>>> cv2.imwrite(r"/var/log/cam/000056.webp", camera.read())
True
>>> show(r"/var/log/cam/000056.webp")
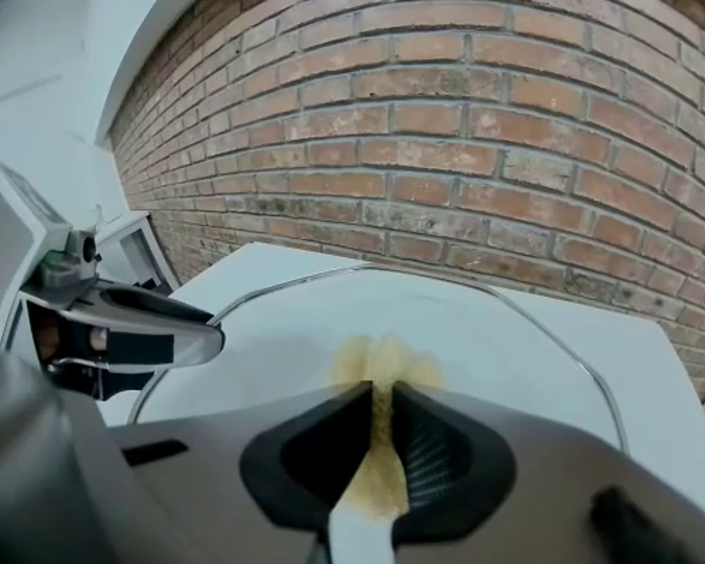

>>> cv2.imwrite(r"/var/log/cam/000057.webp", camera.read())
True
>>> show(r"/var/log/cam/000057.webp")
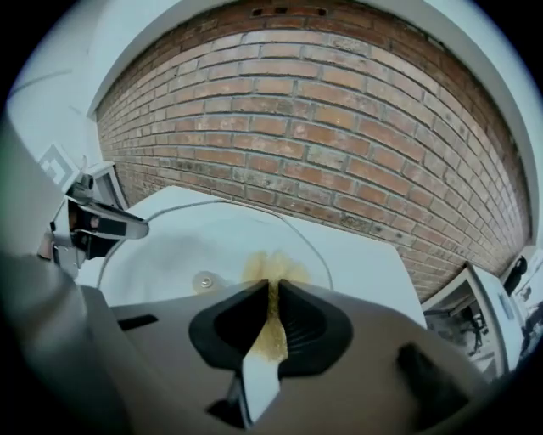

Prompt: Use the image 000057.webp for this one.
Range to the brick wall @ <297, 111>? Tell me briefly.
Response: I'd estimate 29.3 cm.

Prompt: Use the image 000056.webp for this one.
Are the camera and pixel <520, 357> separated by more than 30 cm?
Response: No.

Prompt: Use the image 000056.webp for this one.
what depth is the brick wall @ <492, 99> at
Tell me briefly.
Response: That's 21.0 cm.

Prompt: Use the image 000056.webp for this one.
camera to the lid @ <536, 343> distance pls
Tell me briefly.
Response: I'd say 18.1 cm.

